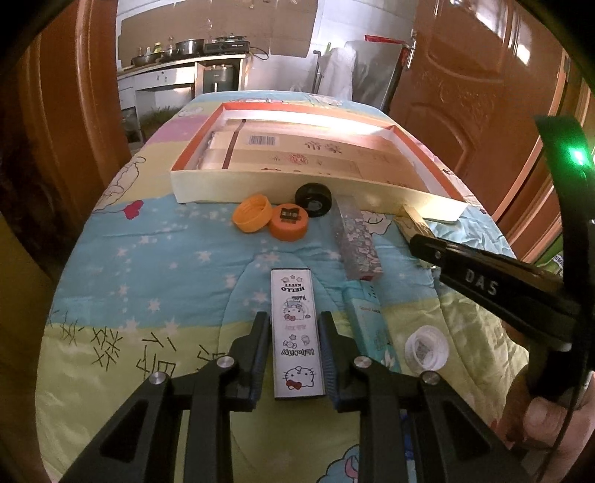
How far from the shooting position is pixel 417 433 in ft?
0.16

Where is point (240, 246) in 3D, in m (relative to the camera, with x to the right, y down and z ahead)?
(-0.038, -0.009, 0.159)

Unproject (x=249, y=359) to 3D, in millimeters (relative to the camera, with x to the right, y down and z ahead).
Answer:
(-17, 38, 79)

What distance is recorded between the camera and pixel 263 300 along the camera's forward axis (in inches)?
5.38

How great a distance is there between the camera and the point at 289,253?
162mm

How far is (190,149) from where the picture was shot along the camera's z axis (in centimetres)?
19.3

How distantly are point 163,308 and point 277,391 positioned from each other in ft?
0.27

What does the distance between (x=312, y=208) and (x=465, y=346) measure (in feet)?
0.55

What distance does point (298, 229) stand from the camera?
0.16 meters

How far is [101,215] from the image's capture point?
157mm

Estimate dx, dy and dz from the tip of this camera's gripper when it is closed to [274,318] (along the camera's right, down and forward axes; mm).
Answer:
(-11, -3, -11)

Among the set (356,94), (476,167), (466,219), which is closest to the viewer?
(466,219)

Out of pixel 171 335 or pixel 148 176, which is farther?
pixel 148 176

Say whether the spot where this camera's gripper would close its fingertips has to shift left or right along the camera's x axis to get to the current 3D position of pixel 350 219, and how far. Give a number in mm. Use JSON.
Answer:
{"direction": "right", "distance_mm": 42}

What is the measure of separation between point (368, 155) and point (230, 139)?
0.595 ft

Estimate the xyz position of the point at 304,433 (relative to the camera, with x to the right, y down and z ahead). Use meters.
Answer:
(0.005, 0.089, 0.092)

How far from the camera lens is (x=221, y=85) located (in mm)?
1251

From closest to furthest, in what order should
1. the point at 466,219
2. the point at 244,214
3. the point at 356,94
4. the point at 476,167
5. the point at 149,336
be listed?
the point at 149,336 → the point at 244,214 → the point at 466,219 → the point at 476,167 → the point at 356,94

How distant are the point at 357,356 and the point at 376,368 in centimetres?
1.1

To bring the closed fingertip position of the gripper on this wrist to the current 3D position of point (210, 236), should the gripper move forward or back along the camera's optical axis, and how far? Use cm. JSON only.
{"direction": "forward", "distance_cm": 2.9}

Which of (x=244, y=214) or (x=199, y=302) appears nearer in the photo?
(x=199, y=302)

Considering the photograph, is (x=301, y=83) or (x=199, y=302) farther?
(x=301, y=83)

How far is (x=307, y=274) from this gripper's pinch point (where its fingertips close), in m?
0.03

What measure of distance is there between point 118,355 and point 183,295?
0.194 ft

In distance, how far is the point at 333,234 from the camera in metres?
0.18

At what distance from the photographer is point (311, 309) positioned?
0.410 ft

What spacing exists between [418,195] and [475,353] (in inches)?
5.85
